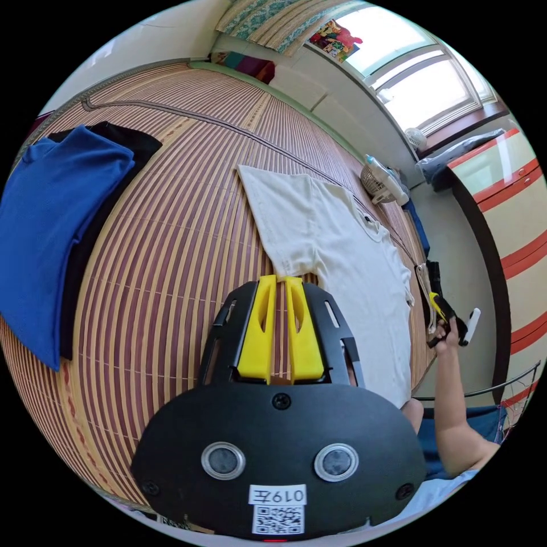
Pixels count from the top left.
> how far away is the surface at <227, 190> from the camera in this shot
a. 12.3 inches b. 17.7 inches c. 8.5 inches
c. 8.5 inches
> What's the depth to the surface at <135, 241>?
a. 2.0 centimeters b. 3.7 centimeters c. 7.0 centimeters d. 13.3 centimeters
d. 13.3 centimeters
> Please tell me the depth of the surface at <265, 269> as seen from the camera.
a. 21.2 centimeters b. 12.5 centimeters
a. 21.2 centimeters
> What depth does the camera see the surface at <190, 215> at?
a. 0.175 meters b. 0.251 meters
a. 0.175 meters
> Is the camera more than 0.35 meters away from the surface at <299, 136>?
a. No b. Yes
b. Yes
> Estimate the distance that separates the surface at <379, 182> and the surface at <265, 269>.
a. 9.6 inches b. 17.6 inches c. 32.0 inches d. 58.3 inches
c. 32.0 inches
